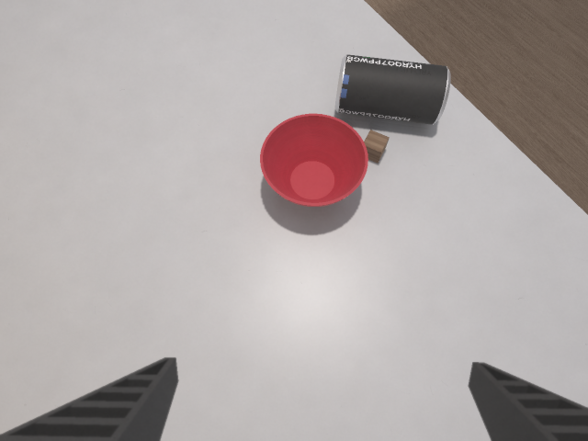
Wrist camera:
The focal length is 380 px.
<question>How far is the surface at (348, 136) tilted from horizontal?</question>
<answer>68°</answer>
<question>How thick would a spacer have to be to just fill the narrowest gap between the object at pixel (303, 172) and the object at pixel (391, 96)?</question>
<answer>0.037 m</answer>
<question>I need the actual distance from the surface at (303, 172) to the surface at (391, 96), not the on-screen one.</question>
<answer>0.129 m</answer>
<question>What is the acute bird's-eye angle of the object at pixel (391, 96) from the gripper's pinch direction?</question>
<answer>9°</answer>
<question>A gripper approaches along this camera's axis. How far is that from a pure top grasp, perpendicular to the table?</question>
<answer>24°</answer>
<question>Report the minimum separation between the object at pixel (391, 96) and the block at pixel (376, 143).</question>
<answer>0.021 m</answer>
